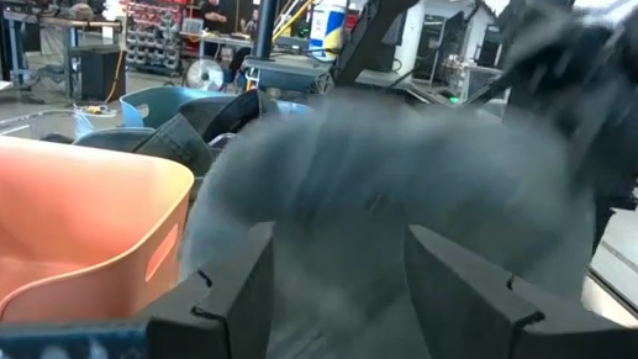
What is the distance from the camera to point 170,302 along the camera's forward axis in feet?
0.207

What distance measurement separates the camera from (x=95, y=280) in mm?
183

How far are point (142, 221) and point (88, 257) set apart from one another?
2.39 inches

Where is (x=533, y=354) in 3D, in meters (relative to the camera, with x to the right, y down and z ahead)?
(0.031, 0.025, 0.059)

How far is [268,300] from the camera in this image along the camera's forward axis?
9.1 cm

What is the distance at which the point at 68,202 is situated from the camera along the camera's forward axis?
32.3 cm

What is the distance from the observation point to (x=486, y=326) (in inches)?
2.74

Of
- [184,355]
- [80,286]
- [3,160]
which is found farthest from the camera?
[3,160]

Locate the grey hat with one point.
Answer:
(406,180)

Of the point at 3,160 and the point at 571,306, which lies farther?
the point at 3,160

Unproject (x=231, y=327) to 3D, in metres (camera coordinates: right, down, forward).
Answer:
(-0.014, 0.023, 0.062)

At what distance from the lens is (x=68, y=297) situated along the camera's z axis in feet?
0.579

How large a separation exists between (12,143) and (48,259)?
0.101 meters

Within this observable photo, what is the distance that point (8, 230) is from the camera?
328 millimetres

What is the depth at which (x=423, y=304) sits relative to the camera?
0.311ft

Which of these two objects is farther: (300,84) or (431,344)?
(300,84)

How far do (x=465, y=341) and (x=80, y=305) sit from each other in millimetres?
176
